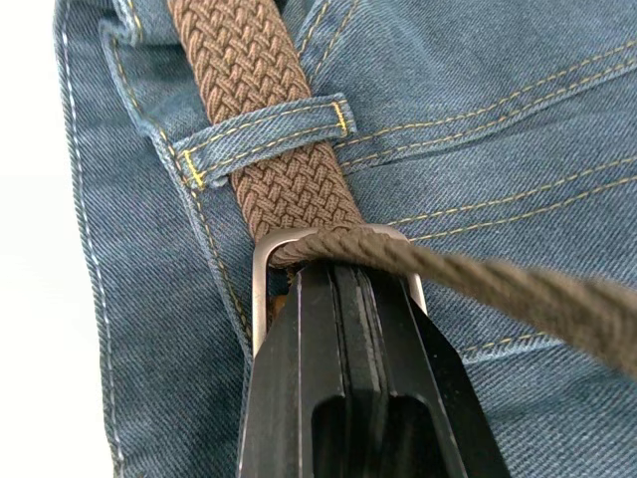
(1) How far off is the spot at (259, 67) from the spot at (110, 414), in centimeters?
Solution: roughly 9.5cm
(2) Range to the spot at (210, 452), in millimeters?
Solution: Roughly 85mm from the viewpoint.
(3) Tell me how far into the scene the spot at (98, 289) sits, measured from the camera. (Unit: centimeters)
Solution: That's 10.0cm.
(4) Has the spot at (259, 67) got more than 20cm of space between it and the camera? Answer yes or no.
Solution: no
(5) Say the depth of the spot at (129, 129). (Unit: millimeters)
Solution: The depth is 117mm.
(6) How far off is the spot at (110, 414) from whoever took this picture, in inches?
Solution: It's 3.5in away.
